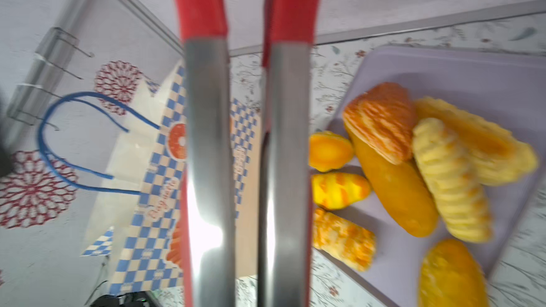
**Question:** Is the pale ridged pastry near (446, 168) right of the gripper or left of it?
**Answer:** right

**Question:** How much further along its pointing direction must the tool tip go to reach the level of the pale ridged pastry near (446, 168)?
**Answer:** approximately 14.0 cm

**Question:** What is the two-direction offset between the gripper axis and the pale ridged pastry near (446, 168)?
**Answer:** 23.2 cm right, 3.8 cm down

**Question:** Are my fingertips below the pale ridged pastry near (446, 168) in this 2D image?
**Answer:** yes

